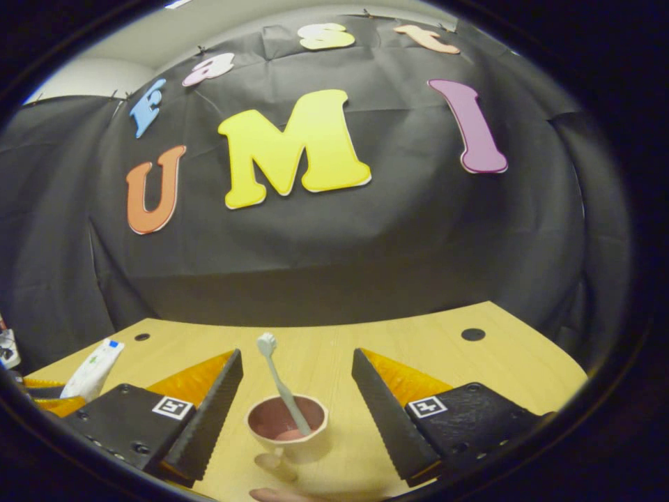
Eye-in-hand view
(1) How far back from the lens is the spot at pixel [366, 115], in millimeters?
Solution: 427 millimeters
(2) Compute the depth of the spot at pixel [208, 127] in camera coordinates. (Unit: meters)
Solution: 0.469 meters
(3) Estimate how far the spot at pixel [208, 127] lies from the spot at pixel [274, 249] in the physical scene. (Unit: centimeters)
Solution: 45.2 centimeters
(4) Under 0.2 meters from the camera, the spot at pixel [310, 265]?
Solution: nope
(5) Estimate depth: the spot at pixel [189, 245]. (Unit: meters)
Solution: 0.496 meters
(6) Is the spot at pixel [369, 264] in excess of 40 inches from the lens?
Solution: nope
